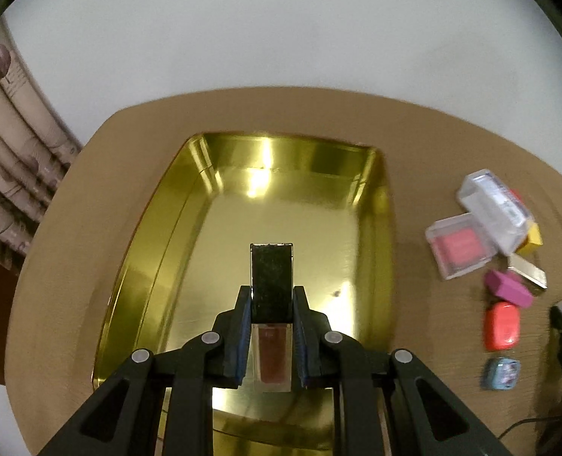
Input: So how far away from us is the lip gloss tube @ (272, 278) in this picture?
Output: About 0.107m
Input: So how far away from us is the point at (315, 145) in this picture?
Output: About 0.187m
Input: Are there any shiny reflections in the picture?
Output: Yes, bright light reflects off the gold-coloured tray.
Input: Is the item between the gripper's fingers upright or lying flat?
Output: Upright
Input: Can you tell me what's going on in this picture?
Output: A black gripper holds a tube with a black cap and a pinkish clear body over a shiny gold tray on a brown table, with several small colourful items off to the right.
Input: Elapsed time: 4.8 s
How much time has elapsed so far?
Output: So far, 4.8 seconds have elapsed.
